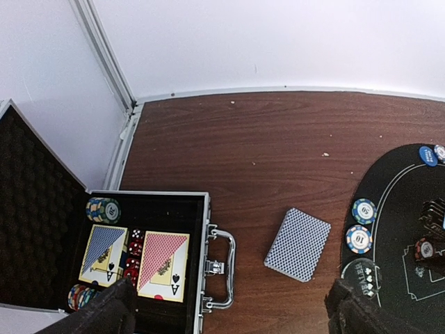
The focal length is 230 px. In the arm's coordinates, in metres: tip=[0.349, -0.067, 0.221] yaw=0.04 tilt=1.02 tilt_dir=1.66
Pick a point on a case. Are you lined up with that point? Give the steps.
Case: pixel (207, 230)
Where the gripper would land if it went straight down: (243, 307)
Error right in the picture ≈ -0.046 m
Error up in the picture ≈ 0.097 m
Picture right, in the arm's axes = (cos(yaw), sin(yaw)) = (cos(0.04), sin(0.04)) = (0.999, 0.040)
Picture up, in the arm's axes = (-sin(yaw), cos(yaw)) = (-0.040, 0.999)
Move = error right × picture right + error up × picture up = -0.046 × (0.999, 0.040) + 0.097 × (-0.040, 0.999) = (-0.050, 0.095) m
Target = tip + move = (0.349, -0.067) + (-0.050, 0.095) = (0.299, 0.028) m
Length of the move = √((-0.050)² + 0.095²) = 0.107 m
Lined up (within 0.02 m)? 0.107 ≥ 0.02, so no
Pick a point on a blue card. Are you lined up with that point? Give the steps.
Blue card: pixel (103, 254)
Where the gripper would land if it went straight down: (243, 307)
Error right in the picture ≈ -0.197 m
Error up in the picture ≈ 0.056 m
Picture right, in the arm's axes = (cos(yaw), sin(yaw)) = (cos(0.04), sin(0.04)) = (0.999, 0.040)
Picture up, in the arm's axes = (-sin(yaw), cos(yaw)) = (-0.040, 0.999)
Move = error right × picture right + error up × picture up = -0.197 × (0.999, 0.040) + 0.056 × (-0.040, 0.999) = (-0.199, 0.048) m
Target = tip + move = (0.349, -0.067) + (-0.199, 0.048) = (0.150, -0.019) m
Length of the move = √((-0.199)² + 0.048²) = 0.205 m
Lined up (within 0.02 m)? 0.205 ≥ 0.02, so no
